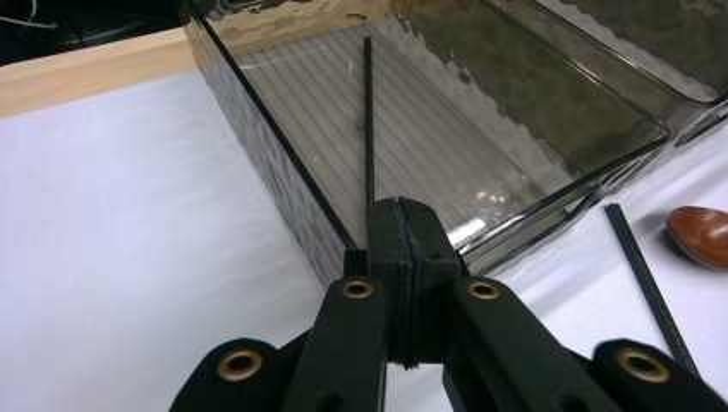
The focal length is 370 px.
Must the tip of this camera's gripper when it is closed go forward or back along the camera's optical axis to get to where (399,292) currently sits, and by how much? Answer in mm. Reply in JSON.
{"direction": "back", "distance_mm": 34}

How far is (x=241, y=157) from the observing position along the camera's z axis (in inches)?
9.27

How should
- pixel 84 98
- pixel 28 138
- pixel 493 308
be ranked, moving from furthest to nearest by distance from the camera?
pixel 84 98 > pixel 28 138 > pixel 493 308

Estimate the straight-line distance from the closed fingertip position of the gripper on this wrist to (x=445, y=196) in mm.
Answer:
123

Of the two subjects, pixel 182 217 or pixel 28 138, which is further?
pixel 28 138

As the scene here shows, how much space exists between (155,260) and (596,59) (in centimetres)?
26.0

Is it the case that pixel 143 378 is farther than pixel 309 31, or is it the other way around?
pixel 309 31

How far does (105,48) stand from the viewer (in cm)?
31.4

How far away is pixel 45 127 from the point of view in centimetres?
23.9

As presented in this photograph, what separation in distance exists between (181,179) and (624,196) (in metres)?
0.28

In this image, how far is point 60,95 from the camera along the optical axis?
10.83 inches

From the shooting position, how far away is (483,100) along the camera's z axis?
0.25m

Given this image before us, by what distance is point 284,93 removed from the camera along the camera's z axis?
27.1cm

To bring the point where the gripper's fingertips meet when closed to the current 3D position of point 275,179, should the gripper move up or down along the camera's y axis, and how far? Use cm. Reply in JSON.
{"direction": "up", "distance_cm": 2.1}

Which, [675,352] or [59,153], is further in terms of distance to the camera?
[59,153]

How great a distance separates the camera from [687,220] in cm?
21.3

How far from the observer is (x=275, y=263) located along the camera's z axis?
0.652 feet

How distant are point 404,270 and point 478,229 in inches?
5.96

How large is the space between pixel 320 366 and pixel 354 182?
18.3 centimetres

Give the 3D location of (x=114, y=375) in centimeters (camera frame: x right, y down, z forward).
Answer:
(-11.1, 7.5, 16.4)

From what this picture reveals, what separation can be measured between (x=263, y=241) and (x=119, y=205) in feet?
0.28

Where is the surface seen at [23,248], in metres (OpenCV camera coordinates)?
(-0.179, 0.022, 0.194)

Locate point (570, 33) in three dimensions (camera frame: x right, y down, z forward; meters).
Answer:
(0.117, -0.098, 0.209)

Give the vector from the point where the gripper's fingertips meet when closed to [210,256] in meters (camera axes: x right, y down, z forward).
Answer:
(-0.091, 0.019, 0.084)

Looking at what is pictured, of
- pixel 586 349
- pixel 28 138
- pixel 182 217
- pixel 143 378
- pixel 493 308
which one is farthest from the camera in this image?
pixel 28 138

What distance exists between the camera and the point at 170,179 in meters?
0.22

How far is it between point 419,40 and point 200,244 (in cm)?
21.3
